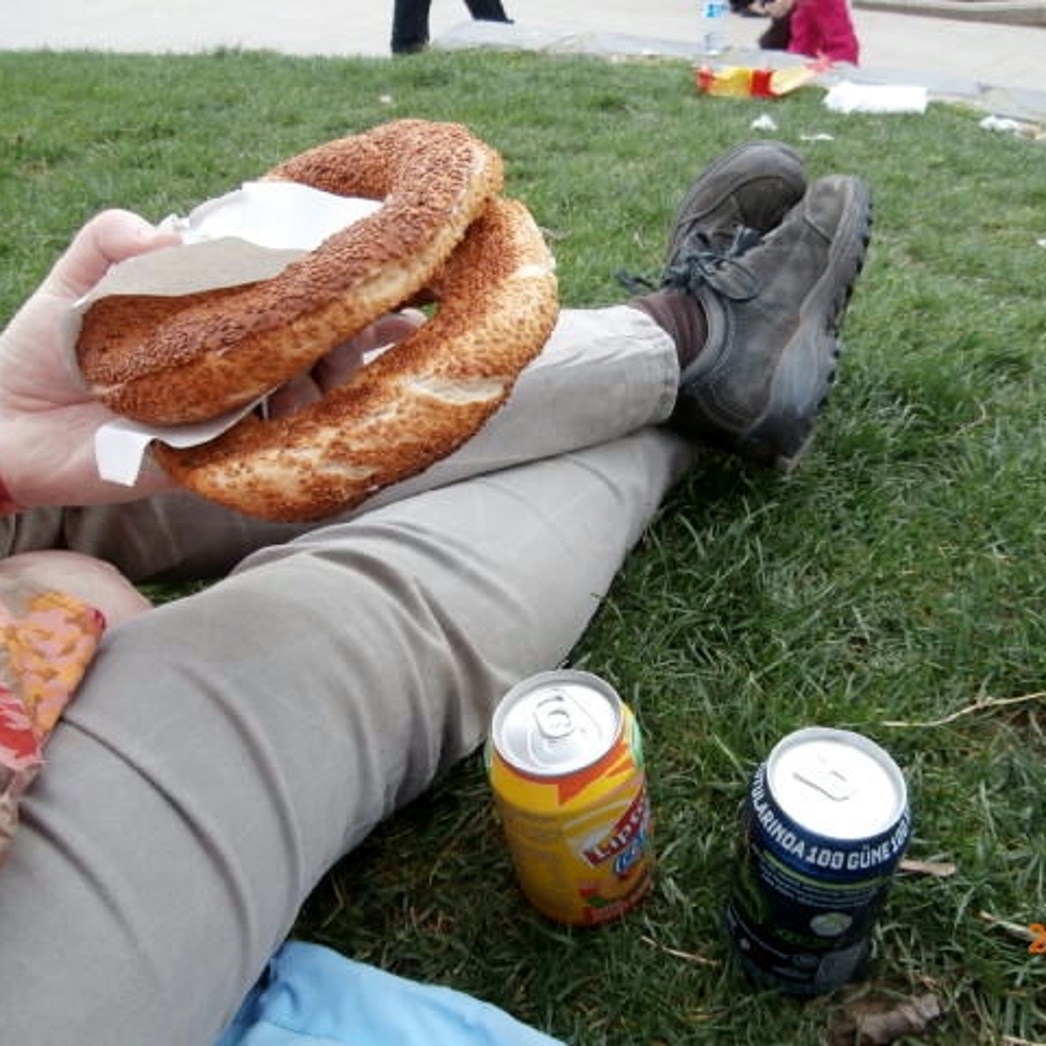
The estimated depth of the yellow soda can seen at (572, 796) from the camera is 54.0 cm.
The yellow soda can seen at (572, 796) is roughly 6.7 cm across.
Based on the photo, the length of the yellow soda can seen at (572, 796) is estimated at 11.4 cm.
